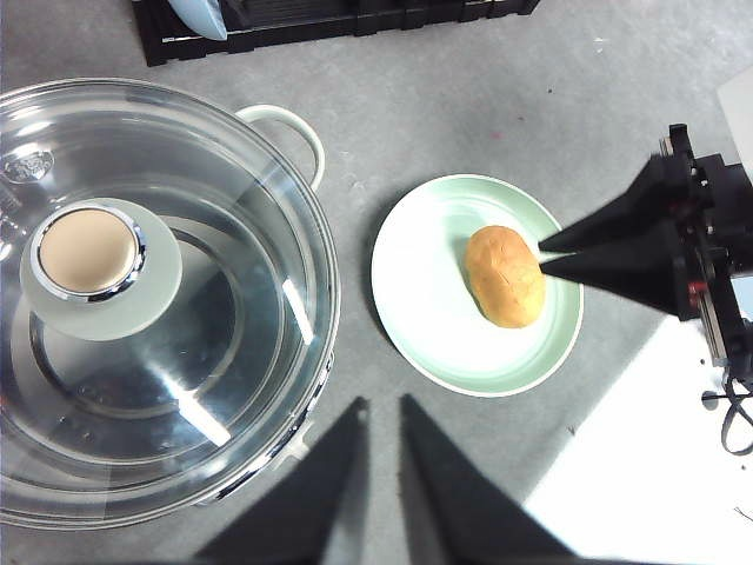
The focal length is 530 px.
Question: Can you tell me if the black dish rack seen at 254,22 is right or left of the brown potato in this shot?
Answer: left

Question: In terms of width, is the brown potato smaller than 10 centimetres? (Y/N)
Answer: Y.

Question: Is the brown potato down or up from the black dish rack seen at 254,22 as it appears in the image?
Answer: down

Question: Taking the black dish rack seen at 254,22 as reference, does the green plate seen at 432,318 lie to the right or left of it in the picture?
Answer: right

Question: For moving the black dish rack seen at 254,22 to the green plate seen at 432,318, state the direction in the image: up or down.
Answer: down

